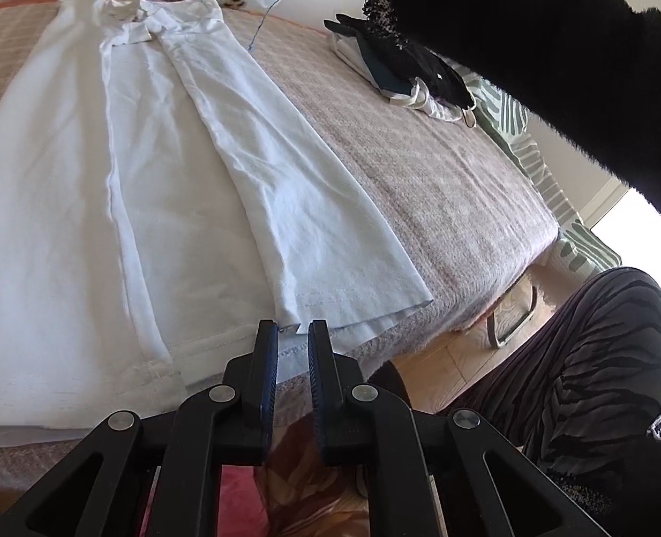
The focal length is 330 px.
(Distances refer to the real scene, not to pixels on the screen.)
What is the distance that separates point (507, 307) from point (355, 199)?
3.373 feet

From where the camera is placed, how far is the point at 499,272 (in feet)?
0.934

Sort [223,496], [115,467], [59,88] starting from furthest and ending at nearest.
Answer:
[223,496]
[59,88]
[115,467]

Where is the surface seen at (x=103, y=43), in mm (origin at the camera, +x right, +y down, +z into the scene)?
(-205, -207, 195)

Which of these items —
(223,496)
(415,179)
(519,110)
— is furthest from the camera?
(519,110)

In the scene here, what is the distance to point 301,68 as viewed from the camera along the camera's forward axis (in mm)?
343

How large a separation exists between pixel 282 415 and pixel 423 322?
10.1 cm

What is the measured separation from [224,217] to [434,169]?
257 millimetres

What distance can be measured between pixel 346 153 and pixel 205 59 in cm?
16.3

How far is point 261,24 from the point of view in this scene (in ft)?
1.375

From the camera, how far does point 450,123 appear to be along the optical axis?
0.530 metres

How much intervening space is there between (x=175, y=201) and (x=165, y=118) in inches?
3.00

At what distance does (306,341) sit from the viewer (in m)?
0.137

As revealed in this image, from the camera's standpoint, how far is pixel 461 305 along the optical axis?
9.28 inches

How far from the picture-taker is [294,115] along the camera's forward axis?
0.807ft

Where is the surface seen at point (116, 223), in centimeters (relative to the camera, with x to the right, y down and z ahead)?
(-9.2, -1.8, 12.0)

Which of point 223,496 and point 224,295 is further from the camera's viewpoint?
point 223,496

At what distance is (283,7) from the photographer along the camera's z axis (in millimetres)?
580

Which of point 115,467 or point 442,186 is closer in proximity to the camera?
point 115,467

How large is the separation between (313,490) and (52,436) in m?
0.452

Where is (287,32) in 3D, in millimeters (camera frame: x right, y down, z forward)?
(-61, -397, 449)

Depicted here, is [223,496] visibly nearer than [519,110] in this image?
Yes

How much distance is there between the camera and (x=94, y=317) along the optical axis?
96 millimetres
